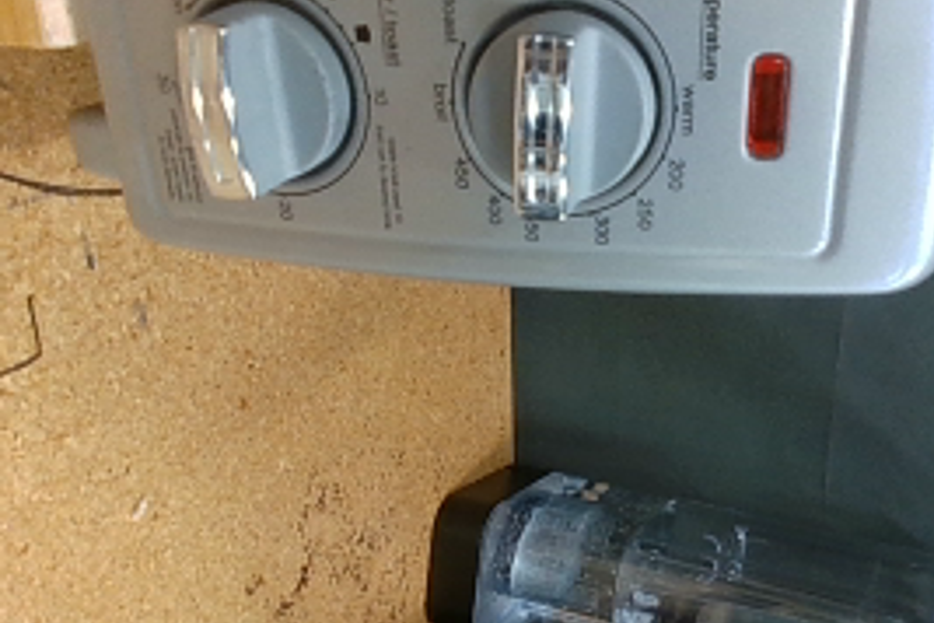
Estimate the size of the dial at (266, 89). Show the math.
Actual size ≈ 3.4 cm
Edge pixels: (245, 4), (289, 181)
Size in the image = √((289 − 245)² + (181 − 4)²) = 182 px
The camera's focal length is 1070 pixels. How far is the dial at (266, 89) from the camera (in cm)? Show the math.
Depth = focal length × actual size ÷ size in the image = 1070 × 3.4 ÷ 182 = 20.0 cm
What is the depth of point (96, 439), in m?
0.346
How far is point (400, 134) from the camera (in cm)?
21.4
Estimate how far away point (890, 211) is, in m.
0.205
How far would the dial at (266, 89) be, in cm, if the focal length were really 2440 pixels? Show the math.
Depth = focal length × actual size ÷ size in the image = 2440 × 3.4 ÷ 182 = 45.6 cm
